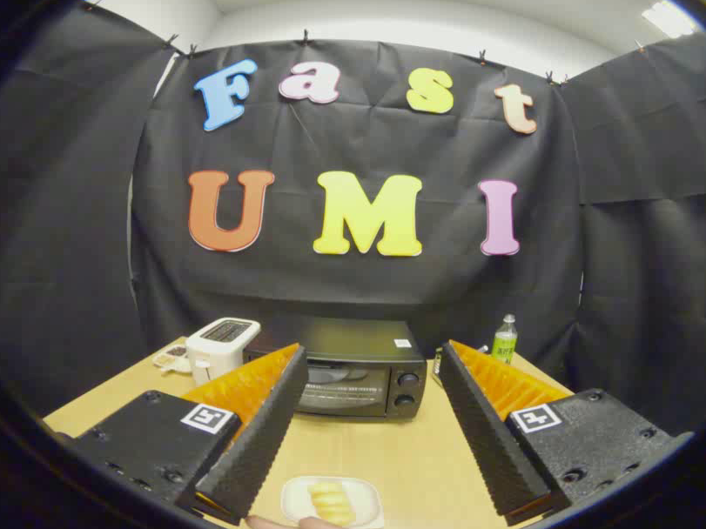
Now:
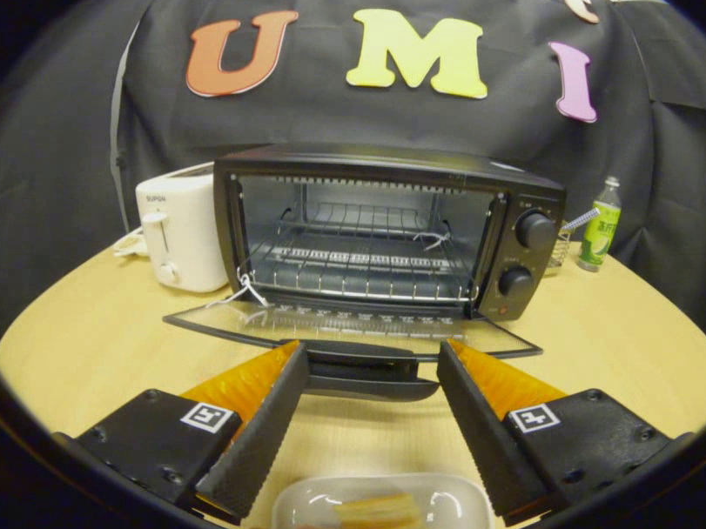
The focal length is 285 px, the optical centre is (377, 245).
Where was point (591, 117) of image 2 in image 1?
[514, 249]
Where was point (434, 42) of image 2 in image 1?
[381, 205]
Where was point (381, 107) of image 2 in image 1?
[340, 270]
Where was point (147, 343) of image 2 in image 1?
hidden
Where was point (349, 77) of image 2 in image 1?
[315, 246]
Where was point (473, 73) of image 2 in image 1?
[410, 233]
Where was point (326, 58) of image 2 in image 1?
[298, 225]
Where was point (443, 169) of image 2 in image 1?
[354, 360]
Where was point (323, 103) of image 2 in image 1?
[297, 267]
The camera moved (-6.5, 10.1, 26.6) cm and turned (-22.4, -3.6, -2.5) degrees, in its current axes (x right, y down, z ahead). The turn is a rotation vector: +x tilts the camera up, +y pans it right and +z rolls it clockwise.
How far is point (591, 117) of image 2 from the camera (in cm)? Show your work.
Same point in image 1: (514, 249)
Lens distortion: too large to triangulate
Estimated depth ≈ 54.4 cm
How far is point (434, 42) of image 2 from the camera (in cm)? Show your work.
Same point in image 1: (381, 205)
Lens distortion: too large to triangulate
Estimated depth ≈ 52.5 cm
